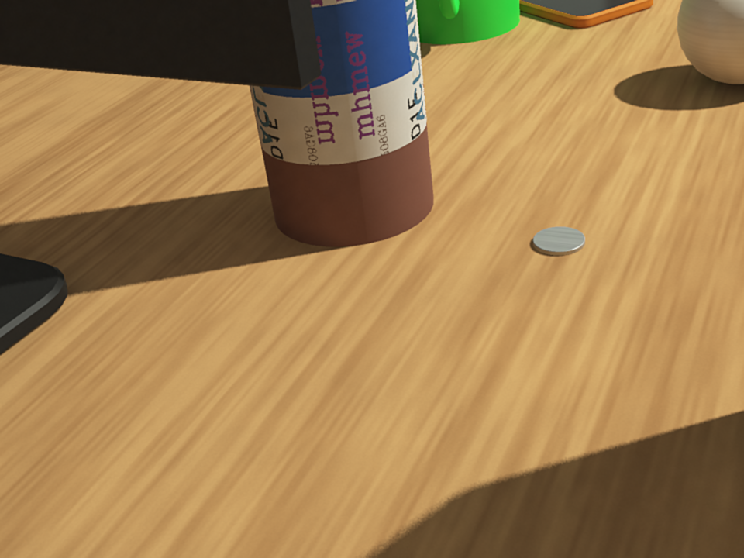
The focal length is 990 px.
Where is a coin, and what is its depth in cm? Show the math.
Location: (559, 241)
Endpoints: (533, 241), (584, 241)
Apparent size = 584 − 533 = 51 px
Physical size ≈ 2.1 cm
Distance from the camera = focal length × physical size ÷ apparent size = 990 × 2.1 ÷ 51 = 40.8 cm
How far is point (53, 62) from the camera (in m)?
0.240
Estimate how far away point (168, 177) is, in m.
0.523
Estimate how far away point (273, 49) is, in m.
0.206
